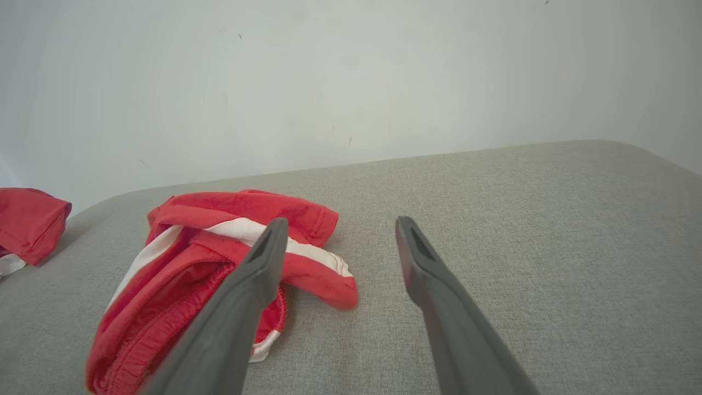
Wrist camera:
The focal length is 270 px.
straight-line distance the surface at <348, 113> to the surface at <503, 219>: 0.432 m
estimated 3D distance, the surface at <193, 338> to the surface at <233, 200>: 0.176 m
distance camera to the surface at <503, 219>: 0.264 m
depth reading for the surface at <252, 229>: 0.191 m
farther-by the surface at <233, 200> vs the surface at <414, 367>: 0.050 m
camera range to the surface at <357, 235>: 0.279 m
